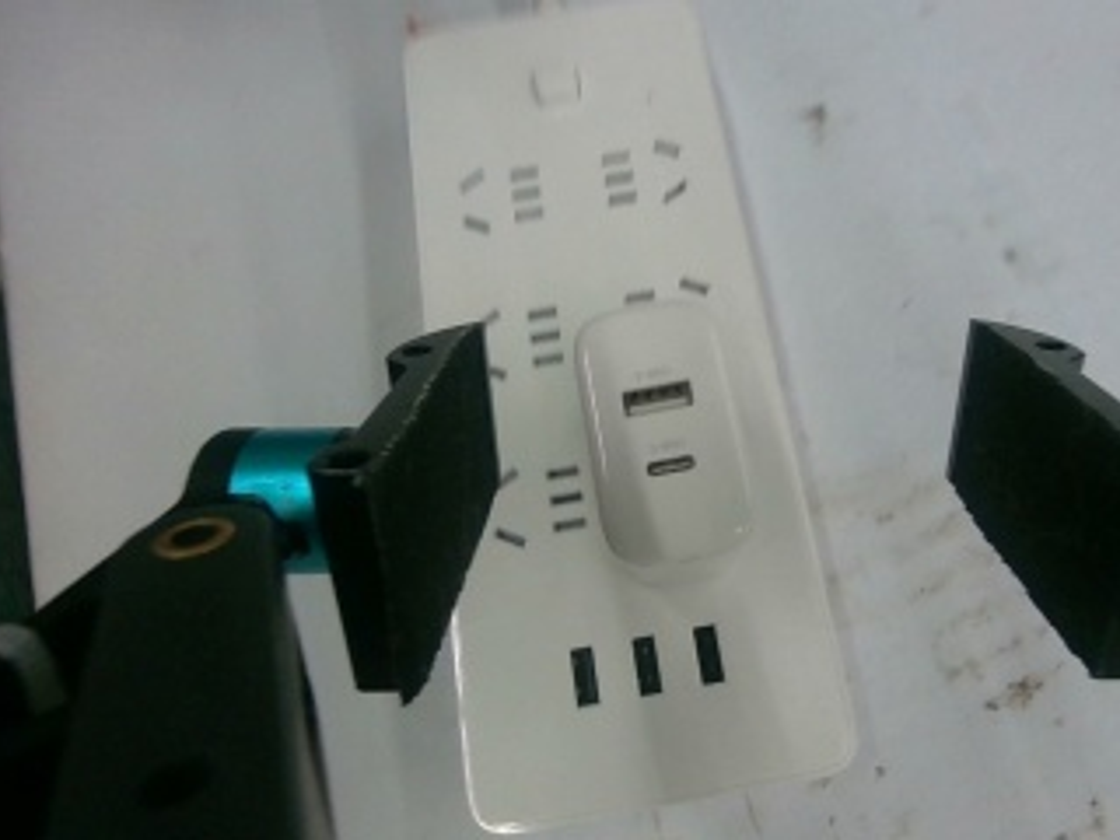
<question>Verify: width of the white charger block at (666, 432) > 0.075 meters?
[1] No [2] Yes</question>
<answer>1</answer>
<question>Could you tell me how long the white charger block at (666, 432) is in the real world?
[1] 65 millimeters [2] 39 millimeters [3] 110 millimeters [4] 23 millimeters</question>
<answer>1</answer>
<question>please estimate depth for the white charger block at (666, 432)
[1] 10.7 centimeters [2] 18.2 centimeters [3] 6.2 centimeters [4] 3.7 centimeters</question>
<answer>2</answer>
